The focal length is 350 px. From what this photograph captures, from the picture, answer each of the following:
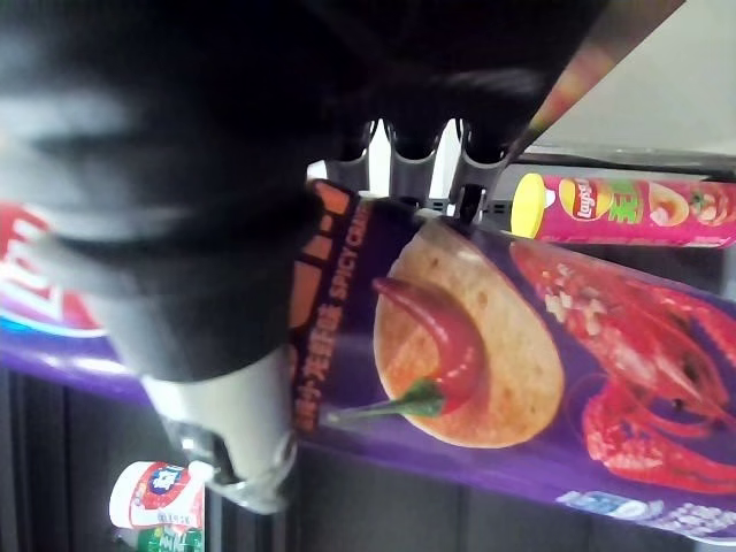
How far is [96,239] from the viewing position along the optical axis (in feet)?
0.154

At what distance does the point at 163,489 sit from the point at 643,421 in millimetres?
351

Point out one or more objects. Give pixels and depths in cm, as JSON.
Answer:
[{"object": "purple can", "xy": [518, 378], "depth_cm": 8.8}]

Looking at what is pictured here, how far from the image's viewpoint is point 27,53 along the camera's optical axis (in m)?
0.033

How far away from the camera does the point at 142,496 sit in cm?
29.8

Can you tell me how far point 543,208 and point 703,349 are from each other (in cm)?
28.0

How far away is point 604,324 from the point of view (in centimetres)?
9.2

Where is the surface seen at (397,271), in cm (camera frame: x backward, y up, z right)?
(-9.1, 0.4, 1.0)

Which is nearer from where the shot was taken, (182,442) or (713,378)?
(182,442)

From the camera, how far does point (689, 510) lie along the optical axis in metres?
0.092

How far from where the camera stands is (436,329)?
87 millimetres

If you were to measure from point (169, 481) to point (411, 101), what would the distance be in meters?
0.363

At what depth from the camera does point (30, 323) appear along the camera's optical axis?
8.1cm

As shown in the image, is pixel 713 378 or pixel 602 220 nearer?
pixel 713 378

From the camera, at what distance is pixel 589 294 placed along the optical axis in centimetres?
9.5

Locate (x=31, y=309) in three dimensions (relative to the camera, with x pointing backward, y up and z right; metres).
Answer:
(-0.079, -0.005, -0.075)

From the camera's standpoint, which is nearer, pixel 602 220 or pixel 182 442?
pixel 182 442

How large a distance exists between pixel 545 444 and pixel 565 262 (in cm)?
4.9
